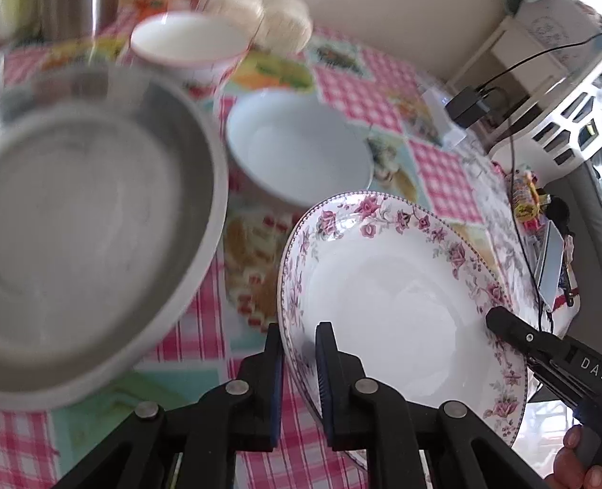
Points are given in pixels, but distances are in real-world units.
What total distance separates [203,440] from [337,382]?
44mm

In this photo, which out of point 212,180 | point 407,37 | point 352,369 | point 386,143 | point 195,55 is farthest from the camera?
point 407,37

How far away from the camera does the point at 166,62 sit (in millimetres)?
177

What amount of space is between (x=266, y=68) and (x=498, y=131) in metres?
0.537

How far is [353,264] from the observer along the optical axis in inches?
6.74

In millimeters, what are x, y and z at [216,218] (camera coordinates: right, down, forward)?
(-42, -13, 141)

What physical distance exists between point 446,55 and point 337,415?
0.807m

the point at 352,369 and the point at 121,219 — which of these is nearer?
the point at 352,369

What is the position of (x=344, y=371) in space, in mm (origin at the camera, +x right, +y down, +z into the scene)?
(14, 41, 87)

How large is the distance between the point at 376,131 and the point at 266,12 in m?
0.212

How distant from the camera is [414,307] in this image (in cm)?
17.4

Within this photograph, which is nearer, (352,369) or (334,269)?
(352,369)

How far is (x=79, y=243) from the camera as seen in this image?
0.443 ft

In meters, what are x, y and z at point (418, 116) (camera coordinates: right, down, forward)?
(0.192, -0.212, 0.418)

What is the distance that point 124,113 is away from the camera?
163mm

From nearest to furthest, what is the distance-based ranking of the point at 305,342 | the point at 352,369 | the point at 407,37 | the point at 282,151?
1. the point at 352,369
2. the point at 305,342
3. the point at 282,151
4. the point at 407,37

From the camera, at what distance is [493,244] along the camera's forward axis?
1.182 ft

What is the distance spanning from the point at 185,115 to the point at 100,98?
0.076 m

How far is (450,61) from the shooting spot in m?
0.573

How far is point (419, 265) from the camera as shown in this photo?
0.191m

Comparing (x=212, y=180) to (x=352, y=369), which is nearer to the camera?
(x=352, y=369)

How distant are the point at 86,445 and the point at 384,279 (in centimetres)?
21.6

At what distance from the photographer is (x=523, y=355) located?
15.0cm
